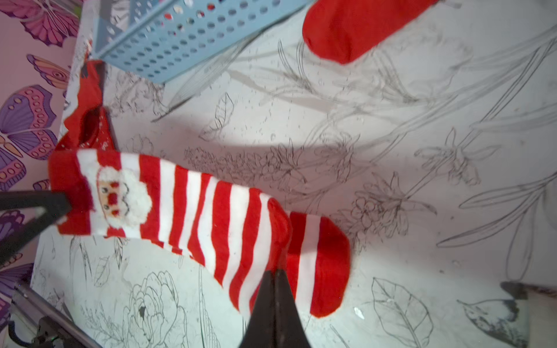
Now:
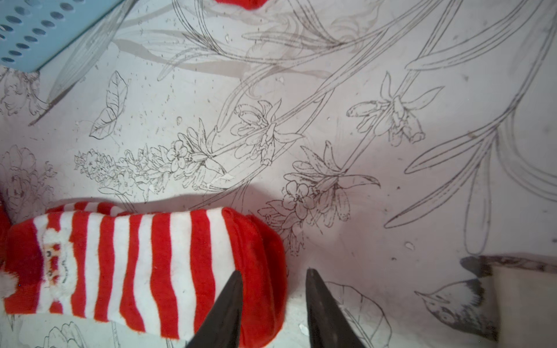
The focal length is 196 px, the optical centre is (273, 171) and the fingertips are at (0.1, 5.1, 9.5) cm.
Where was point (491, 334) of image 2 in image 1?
[521, 346]
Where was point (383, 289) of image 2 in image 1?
[429, 293]
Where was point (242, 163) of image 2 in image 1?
[321, 177]
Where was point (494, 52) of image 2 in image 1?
[549, 126]
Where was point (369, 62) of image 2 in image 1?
[438, 118]
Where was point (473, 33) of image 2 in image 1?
[532, 108]
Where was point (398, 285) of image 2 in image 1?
[443, 292]
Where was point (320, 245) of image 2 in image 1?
[379, 250]
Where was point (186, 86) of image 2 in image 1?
[282, 113]
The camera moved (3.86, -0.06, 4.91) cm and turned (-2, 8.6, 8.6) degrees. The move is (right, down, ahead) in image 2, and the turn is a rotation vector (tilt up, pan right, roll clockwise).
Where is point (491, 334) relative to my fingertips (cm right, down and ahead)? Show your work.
Match in image 1: (521, 346)
Lens distortion: small, but non-square pixels can throw off triangulation
Depth by eye ≈ 9.0 cm
Right of the camera ≈ 10.1 cm
Down from the camera ≈ 7.1 cm
Offset = (right, down, depth) - fingertips = (10.1, 7.1, 9.0) - (0.1, 5.1, 9.5) = (10.0, 2.0, -0.5) cm
Between the fingers? no
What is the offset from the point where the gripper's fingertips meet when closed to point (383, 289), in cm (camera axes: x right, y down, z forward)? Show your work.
Match in image 1: (429, 293)
Lens distortion: small
With the camera's turn undone = (429, 293) rotated by (2, -8.6, -8.6) degrees = (397, 252)
Disparity in y = 252 - 289 = -37 px
Pixels from centre = 252 - 171 = 81 px
Depth = (focal length × move down - pixels from centre × move ahead) / disparity = (196 × (-0.06) - 81 × 4.91) / (-37) = (-11.76 - 397.71) / (-37) = -409.47 / (-37) = 11.1 cm
Right of the camera ≈ 6.2 cm
Down from the camera ≈ 6.3 cm
Offset = (right, down, depth) - fingertips = (6.2, 6.3, 11.1) - (0.1, 5.1, 9.5) = (6.1, 1.2, 1.6) cm
Between the fingers? no
